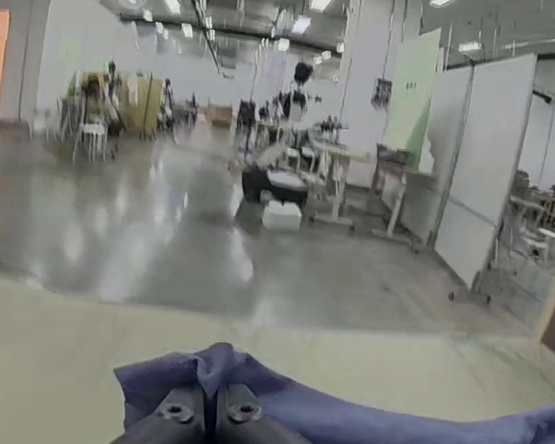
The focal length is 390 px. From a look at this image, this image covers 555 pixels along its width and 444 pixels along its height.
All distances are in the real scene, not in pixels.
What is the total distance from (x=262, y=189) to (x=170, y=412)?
3.879 m

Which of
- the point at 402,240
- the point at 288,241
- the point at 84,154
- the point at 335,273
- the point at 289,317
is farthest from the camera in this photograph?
the point at 84,154

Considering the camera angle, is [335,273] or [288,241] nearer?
[335,273]

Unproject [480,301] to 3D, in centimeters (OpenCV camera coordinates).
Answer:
(153.4, 58.3, 266.7)

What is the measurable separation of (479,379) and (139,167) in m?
4.795

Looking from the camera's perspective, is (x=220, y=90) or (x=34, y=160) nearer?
(x=34, y=160)

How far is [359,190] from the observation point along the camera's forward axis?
5.396 metres

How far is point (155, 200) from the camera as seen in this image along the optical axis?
3551 mm

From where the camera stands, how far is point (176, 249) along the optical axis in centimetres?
252.8

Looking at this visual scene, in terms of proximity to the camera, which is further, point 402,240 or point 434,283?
point 402,240

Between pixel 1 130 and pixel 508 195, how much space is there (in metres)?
7.245

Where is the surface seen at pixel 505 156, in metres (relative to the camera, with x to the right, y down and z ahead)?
(1.657, -0.454, 2.517)

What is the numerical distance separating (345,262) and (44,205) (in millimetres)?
2443

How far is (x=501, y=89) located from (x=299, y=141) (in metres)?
2.079

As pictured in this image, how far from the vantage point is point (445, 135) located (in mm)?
3536

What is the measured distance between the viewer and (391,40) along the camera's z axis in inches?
216.64

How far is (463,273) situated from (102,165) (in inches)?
164.49

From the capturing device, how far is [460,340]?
101.2 cm

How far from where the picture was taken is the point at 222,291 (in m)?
2.115

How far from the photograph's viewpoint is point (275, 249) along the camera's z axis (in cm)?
292.3

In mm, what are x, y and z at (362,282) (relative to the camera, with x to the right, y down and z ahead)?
(589, 409, 2640)

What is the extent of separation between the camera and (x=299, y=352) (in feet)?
2.700

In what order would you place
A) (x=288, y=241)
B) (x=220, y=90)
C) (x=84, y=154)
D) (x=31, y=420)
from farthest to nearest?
(x=220, y=90), (x=84, y=154), (x=288, y=241), (x=31, y=420)
